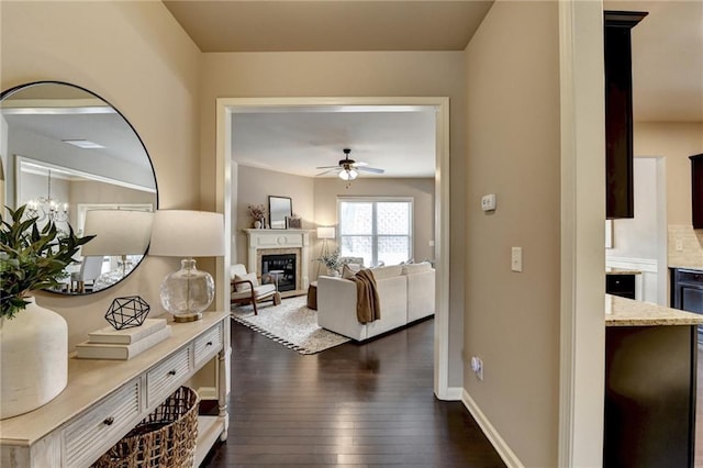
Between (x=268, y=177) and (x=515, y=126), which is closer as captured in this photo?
(x=515, y=126)

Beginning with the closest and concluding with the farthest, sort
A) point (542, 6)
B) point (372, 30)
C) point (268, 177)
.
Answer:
1. point (542, 6)
2. point (372, 30)
3. point (268, 177)

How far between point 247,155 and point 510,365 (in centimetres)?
511

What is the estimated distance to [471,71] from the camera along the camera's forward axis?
2211 mm

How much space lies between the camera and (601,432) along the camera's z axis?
3.94 ft

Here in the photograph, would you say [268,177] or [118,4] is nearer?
[118,4]

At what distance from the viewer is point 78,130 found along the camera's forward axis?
134cm

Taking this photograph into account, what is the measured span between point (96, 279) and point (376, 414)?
6.28 ft

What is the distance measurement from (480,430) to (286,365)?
1.81 meters

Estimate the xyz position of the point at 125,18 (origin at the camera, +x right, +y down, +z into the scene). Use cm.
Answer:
(-119, -114, 159)

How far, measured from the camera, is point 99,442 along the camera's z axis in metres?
0.96

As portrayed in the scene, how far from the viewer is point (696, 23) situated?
1965 mm

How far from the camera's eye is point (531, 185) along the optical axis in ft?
4.87

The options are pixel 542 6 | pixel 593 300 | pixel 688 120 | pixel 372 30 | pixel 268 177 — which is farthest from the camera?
pixel 268 177

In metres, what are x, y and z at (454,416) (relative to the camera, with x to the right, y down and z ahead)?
(0.73, 1.30, 2.13)

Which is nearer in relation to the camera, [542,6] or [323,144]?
[542,6]

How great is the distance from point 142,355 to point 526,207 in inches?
74.2

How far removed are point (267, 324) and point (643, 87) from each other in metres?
4.97

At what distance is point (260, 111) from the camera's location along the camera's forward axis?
2.45 m

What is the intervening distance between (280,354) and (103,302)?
209cm

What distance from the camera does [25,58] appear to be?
43.6 inches

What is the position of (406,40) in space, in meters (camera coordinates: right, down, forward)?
(0.41, -1.42, 2.20)

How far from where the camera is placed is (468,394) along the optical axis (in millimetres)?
2238
